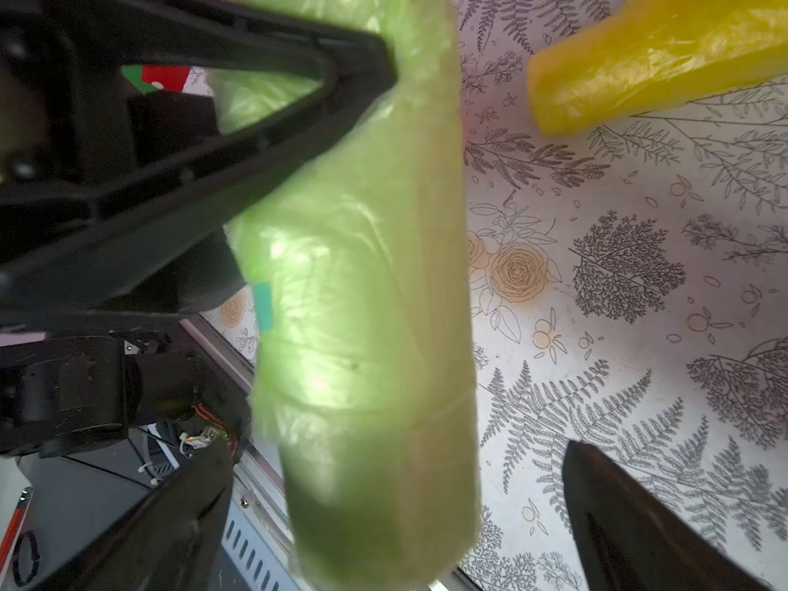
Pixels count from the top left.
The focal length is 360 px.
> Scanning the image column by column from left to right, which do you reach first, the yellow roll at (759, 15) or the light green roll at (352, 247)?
the light green roll
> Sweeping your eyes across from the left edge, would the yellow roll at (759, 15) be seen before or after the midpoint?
after
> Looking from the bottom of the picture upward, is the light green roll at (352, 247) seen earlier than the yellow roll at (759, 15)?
yes
